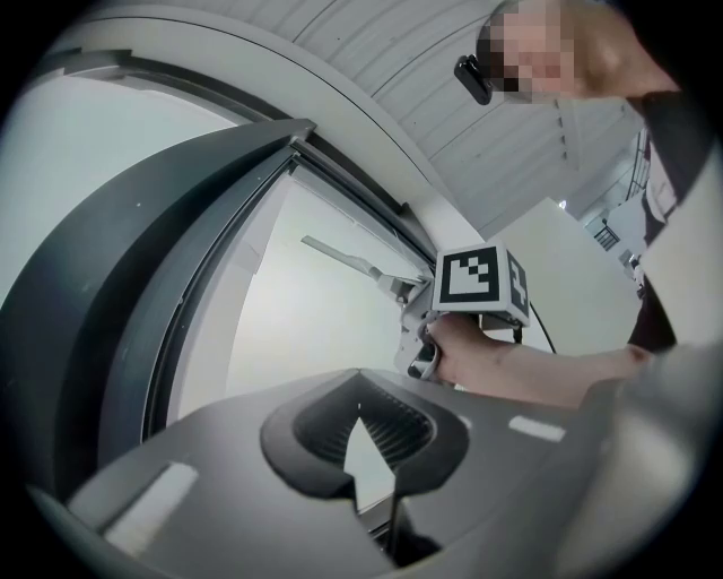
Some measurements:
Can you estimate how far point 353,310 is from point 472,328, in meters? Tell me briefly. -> I get 0.236 m.
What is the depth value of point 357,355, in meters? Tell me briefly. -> That's 0.290 m.
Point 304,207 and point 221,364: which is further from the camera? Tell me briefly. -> Point 304,207, I'd say.
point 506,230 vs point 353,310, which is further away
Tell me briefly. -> Point 506,230 is further away.
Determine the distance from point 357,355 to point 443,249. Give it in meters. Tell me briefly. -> Straight line: 0.867 m.
